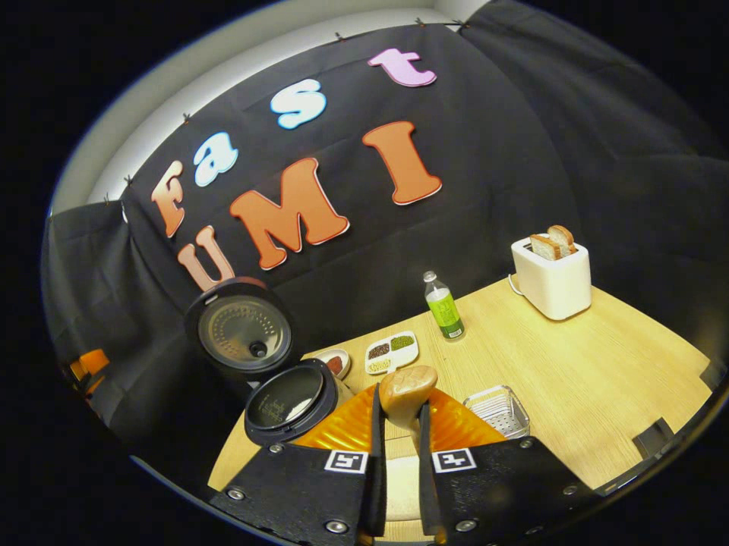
the spot at pixel column 329, row 188 depth value (mm):
737
camera depth of the wooden spoon seen at column 406, row 387 (mm):
107
farthest of the spot at pixel column 559, row 228 and the small red dish seen at column 336, row 362:
small red dish seen at column 336, row 362
the open cooker seen at column 288, row 402 camera distance (mm):
483
measured distance the open cooker seen at column 288, row 402 to the spot at pixel column 329, row 188 (mm):
704
estimated depth of the spot at pixel column 343, row 176 (mm):
721
